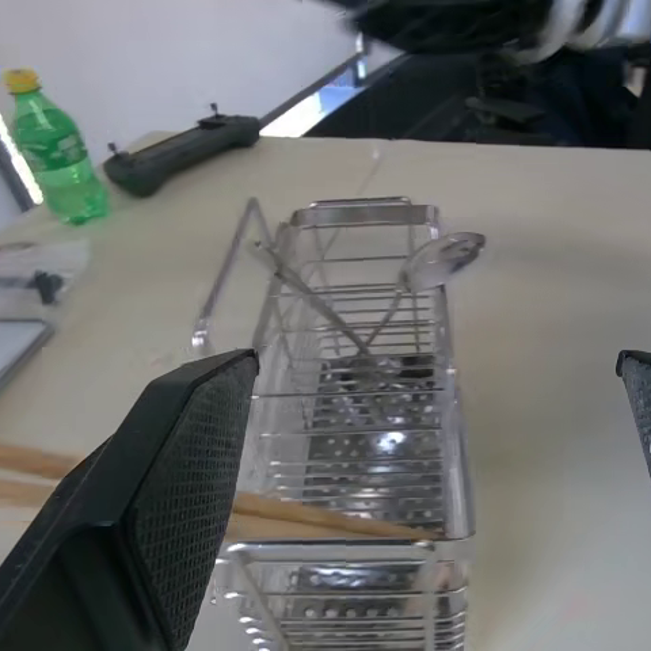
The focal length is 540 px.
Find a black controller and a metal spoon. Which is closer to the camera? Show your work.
Black controller: pixel (140, 172), depth ≈ 62.5 cm
Metal spoon: pixel (448, 254), depth ≈ 23.9 cm
Compare the depths: 23.9 < 62.5
Closer to the camera: metal spoon
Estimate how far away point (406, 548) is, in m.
0.15
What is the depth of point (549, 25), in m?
0.21
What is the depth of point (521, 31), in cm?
21.1
